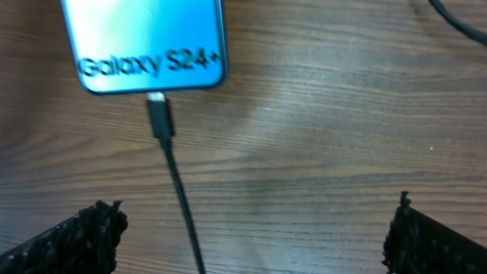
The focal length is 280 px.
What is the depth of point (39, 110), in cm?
31.6
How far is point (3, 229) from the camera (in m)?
0.32
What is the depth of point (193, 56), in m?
0.13
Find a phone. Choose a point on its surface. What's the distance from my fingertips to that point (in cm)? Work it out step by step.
Where the fingertips would meet: at (256, 219), depth ≈ 9.5 cm
Phone: at (142, 8), depth ≈ 12.4 cm
Ahead = object depth - fingertip depth = 12.4 - 9.5 = 2.9 cm
Right of the fingertips ≈ -5.0 cm
Down from the fingertips ≈ -8.2 cm
Straight-line distance = sqrt(ahead^2 + right^2 + down^2) = sqrt(2.9^2 + (-5.0)^2 + (-8.2)^2) = 10.0 cm
